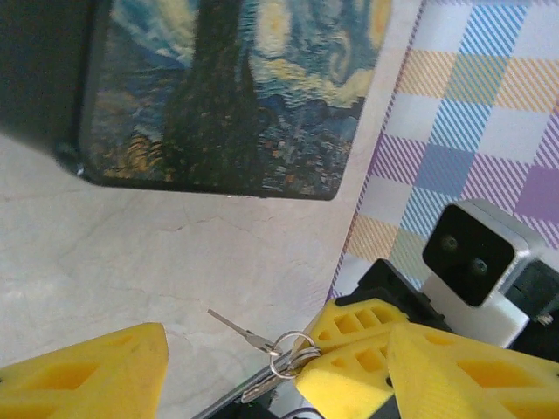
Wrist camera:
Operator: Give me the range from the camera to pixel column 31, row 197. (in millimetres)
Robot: 182
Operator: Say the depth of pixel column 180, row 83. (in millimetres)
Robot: 135
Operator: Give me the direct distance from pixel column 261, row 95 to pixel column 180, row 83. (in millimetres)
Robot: 56
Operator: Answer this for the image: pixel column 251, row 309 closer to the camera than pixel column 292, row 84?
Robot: No
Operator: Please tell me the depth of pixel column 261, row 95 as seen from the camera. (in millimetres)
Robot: 181
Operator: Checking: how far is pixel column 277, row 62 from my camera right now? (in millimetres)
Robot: 183
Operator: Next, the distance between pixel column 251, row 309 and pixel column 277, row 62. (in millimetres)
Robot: 327
